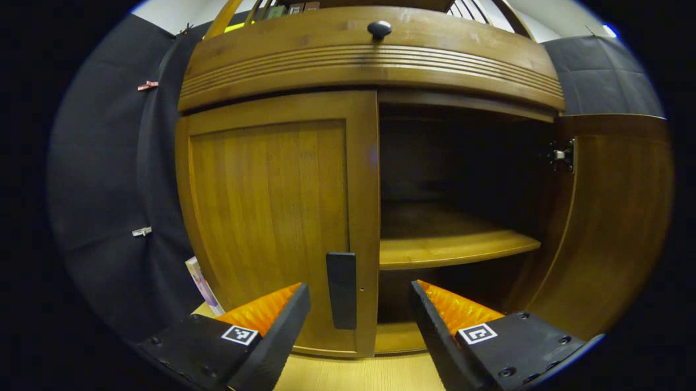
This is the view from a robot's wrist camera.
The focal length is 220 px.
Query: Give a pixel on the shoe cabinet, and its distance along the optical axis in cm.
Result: (372, 55), 18cm
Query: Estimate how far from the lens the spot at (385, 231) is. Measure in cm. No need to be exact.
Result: approx. 36cm
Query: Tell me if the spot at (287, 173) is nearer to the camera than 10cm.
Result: no
